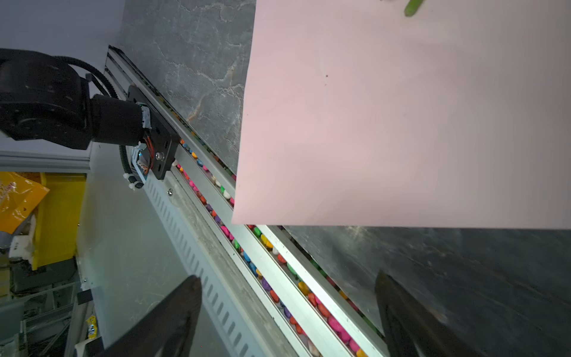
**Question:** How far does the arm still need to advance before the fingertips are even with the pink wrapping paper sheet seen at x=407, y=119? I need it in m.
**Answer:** about 0.053 m

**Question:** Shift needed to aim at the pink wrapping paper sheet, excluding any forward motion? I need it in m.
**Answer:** 0.070 m right and 0.061 m up

